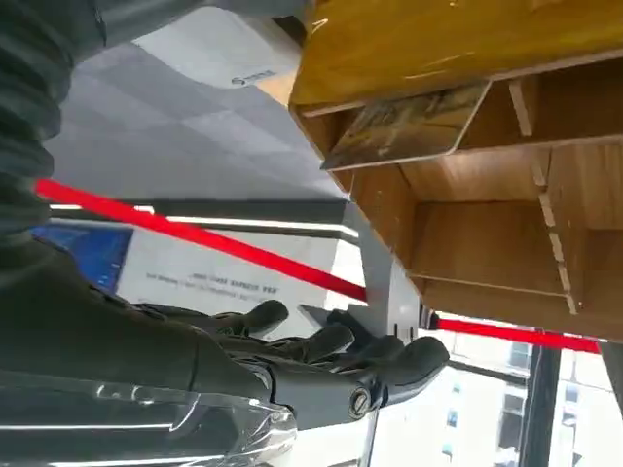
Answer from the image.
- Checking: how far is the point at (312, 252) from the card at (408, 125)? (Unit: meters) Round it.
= 3.55
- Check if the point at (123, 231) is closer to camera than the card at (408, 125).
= No.
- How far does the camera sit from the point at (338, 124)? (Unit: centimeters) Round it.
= 22
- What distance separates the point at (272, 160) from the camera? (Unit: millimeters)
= 2929
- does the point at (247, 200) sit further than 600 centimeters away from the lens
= No.
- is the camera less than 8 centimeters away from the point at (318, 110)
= No.
